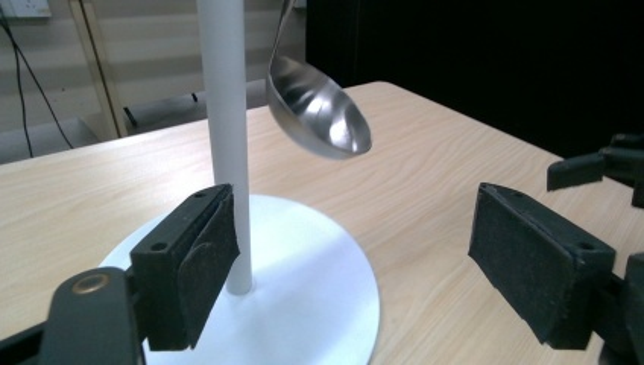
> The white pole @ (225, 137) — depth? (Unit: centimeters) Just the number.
16.5
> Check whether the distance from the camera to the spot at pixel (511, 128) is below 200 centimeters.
Yes
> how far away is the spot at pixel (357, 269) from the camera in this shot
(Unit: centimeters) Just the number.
26.6
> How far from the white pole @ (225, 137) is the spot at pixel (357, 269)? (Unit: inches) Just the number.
6.2
